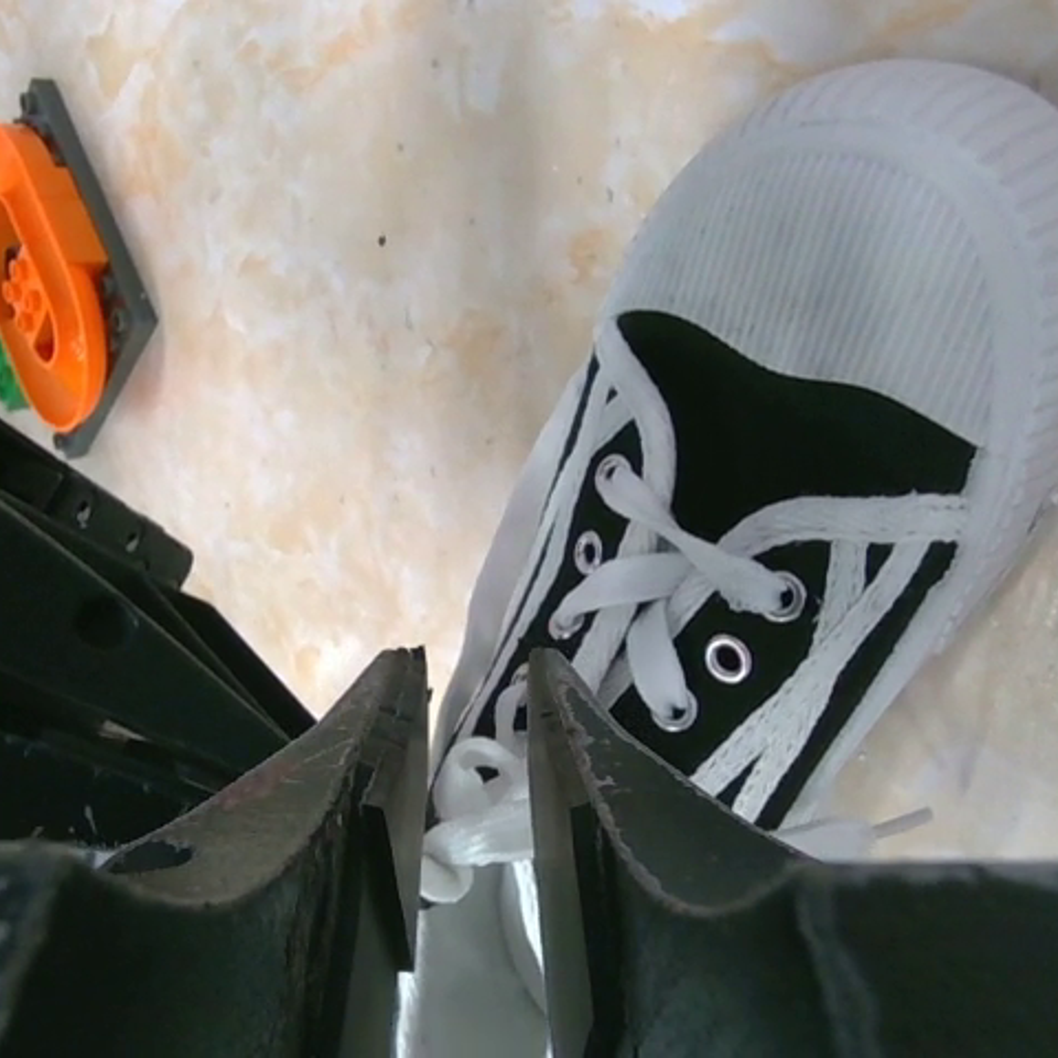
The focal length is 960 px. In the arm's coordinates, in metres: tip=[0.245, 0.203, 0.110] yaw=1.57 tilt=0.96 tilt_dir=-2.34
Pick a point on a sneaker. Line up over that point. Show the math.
Sneaker: pixel (810, 441)
Where the gripper would land: (633, 605)
Gap right in the picture ≈ 0.026 m
Gap up in the picture ≈ 0.032 m
Picture right, in the arm's axes = (cos(yaw), sin(yaw)) = (cos(1.57), sin(1.57)) = (0.001, 1.000)
Picture up, in the arm's axes = (-sin(yaw), cos(yaw)) = (-1.000, 0.001)
Move = gap right · picture right + gap up · picture up = 0.026 · (0.001, 1.000) + 0.032 · (-1.000, 0.001) = (-0.032, 0.026) m
New position = tip + move = (0.245, 0.203) + (-0.032, 0.026) = (0.213, 0.229) m
Distance to move = √((-0.032)² + 0.026²) = 0.041 m
Lined up before the move (within 0.02 m)? 0.041 ≥ 0.02, so no
